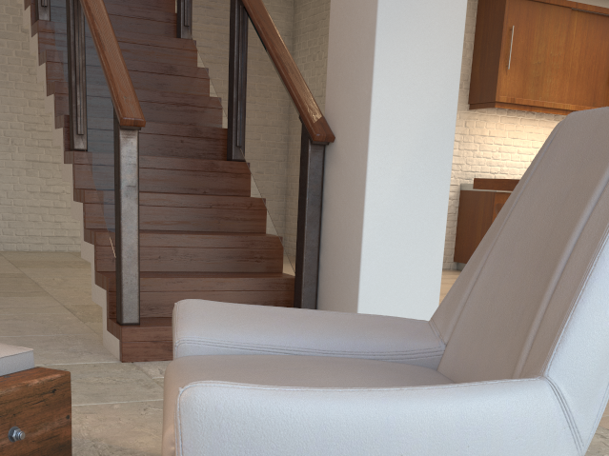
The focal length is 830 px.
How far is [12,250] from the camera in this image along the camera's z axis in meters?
8.77

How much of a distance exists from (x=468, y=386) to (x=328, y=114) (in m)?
2.94

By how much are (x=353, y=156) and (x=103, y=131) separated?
47.2 inches

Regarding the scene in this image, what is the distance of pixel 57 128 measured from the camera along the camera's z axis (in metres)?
4.98

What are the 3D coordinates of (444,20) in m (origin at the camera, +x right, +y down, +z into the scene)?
(0.61, -0.87, 3.91)

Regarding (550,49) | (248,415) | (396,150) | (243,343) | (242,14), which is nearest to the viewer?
(248,415)

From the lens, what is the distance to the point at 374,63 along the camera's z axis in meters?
3.78

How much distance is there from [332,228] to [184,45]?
2.29 meters

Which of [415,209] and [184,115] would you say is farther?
[184,115]

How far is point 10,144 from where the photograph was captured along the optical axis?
28.6 ft

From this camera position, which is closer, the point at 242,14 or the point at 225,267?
the point at 225,267

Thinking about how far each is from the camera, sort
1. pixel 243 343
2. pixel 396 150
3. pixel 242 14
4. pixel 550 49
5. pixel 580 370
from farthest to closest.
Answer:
pixel 550 49, pixel 242 14, pixel 396 150, pixel 243 343, pixel 580 370

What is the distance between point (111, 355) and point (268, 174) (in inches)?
53.3

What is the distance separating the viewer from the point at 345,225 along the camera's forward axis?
13.0ft

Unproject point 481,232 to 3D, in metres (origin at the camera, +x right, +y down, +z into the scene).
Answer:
(1.84, 0.05, 8.83)

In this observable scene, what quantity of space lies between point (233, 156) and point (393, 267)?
59.8 inches

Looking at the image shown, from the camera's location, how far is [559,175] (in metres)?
1.78

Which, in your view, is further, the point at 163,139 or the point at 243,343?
the point at 163,139

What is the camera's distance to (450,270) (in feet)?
29.9

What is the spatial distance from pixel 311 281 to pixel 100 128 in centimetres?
124

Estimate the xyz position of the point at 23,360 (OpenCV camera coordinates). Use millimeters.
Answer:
(-666, 308, 1961)

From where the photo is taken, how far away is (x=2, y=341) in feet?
13.4

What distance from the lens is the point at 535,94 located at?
29.5 feet
